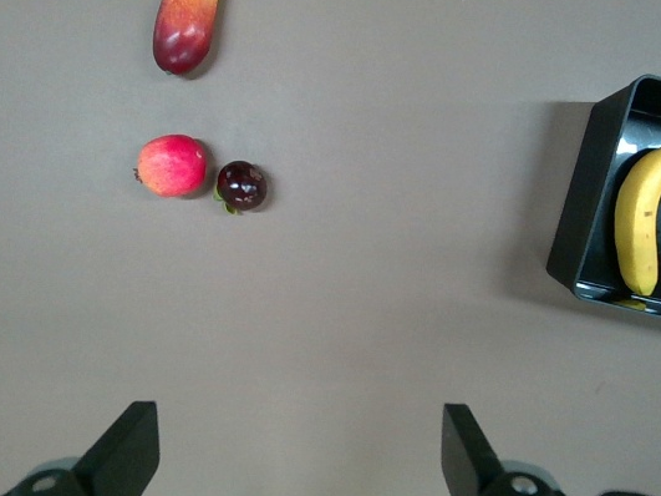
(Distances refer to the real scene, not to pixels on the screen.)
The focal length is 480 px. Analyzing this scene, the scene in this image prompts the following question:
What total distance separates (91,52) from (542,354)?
700 millimetres

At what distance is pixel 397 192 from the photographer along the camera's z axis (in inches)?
24.10

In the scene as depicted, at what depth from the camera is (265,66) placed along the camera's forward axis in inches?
23.54

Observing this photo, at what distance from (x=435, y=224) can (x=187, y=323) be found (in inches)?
13.90

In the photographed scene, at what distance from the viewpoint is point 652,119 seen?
586 millimetres

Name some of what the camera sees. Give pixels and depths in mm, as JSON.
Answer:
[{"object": "tray", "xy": [581, 209], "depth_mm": 543}]

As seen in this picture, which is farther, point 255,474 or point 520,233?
point 255,474

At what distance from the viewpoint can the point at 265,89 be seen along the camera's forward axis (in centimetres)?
60.2

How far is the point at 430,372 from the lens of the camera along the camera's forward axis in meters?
0.642

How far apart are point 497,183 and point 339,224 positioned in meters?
0.206

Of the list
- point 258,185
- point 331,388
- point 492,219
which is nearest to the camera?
point 258,185

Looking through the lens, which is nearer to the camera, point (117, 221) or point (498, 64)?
point (498, 64)

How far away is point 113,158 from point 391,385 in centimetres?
47.2

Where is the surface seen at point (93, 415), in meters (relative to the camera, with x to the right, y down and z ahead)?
(-0.333, 0.236, 0.676)

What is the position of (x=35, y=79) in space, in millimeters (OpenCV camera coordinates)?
(-380, -217, 615)

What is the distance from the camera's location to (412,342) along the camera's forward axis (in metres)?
0.638

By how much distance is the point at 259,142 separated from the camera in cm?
61.1

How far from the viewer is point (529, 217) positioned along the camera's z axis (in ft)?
2.003
